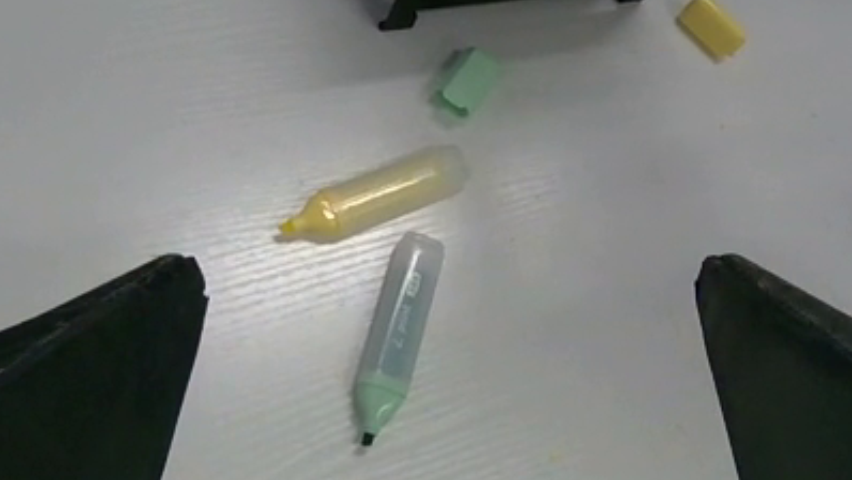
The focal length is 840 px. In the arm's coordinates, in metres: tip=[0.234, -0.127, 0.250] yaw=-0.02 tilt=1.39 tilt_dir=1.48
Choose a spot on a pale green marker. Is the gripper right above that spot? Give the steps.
Pale green marker: at (397, 339)
Spot straight below the gripper: (268, 473)
Gap right in the picture ≈ 0.051 m
Gap up in the picture ≈ 0.060 m
Picture right, in the arm's axes = (cos(yaw), sin(yaw)) = (cos(-0.02), sin(-0.02)) = (1.000, -0.020)
Picture up, in the arm's axes = (-sin(yaw), cos(yaw)) = (0.020, 1.000)
Move = gap right · picture right + gap up · picture up = 0.051 · (1.000, -0.020) + 0.060 · (0.020, 1.000) = (0.052, 0.059) m
Target = tip + move = (0.234, -0.127) + (0.052, 0.059) = (0.286, -0.068) m
Distance to move = √(0.052² + 0.059²) = 0.079 m
Lined up (within 0.02 m)? 0.079 ≥ 0.02, so no
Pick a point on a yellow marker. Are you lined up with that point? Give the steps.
Yellow marker: at (369, 196)
Spot straight below the gripper: (268, 473)
Gap right in the picture ≈ 0.032 m
Gap up in the picture ≈ 0.130 m
Picture right, in the arm's axes = (cos(yaw), sin(yaw)) = (cos(-0.02), sin(-0.02)) = (1.000, -0.020)
Picture up, in the arm's axes = (-sin(yaw), cos(yaw)) = (0.020, 1.000)
Move = gap right · picture right + gap up · picture up = 0.032 · (1.000, -0.020) + 0.130 · (0.020, 1.000) = (0.035, 0.129) m
Target = tip + move = (0.234, -0.127) + (0.035, 0.129) = (0.269, 0.002) m
Distance to move = √(0.035² + 0.129²) = 0.134 m
Lined up (within 0.02 m)? 0.134 ≥ 0.02, so no
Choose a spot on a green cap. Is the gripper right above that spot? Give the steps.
Green cap: at (467, 80)
Spot straight below the gripper: (268, 473)
Gap right in the picture ≈ 0.081 m
Gap up in the picture ≈ 0.205 m
Picture right, in the arm's axes = (cos(yaw), sin(yaw)) = (cos(-0.02), sin(-0.02)) = (1.000, -0.020)
Picture up, in the arm's axes = (-sin(yaw), cos(yaw)) = (0.020, 1.000)
Move = gap right · picture right + gap up · picture up = 0.081 · (1.000, -0.020) + 0.205 · (0.020, 1.000) = (0.085, 0.203) m
Target = tip + move = (0.234, -0.127) + (0.085, 0.203) = (0.319, 0.076) m
Distance to move = √(0.085² + 0.203²) = 0.220 m
Lined up (within 0.02 m)? 0.220 ≥ 0.02, so no
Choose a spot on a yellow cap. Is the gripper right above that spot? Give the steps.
Yellow cap: at (711, 26)
Spot straight below the gripper: (268, 473)
Gap right in the picture ≈ 0.247 m
Gap up in the picture ≈ 0.286 m
Picture right, in the arm's axes = (cos(yaw), sin(yaw)) = (cos(-0.02), sin(-0.02)) = (1.000, -0.020)
Picture up, in the arm's axes = (-sin(yaw), cos(yaw)) = (0.020, 1.000)
Move = gap right · picture right + gap up · picture up = 0.247 · (1.000, -0.020) + 0.286 · (0.020, 1.000) = (0.253, 0.281) m
Target = tip + move = (0.234, -0.127) + (0.253, 0.281) = (0.487, 0.154) m
Distance to move = √(0.253² + 0.281²) = 0.378 m
Lined up (within 0.02 m)? 0.378 ≥ 0.02, so no
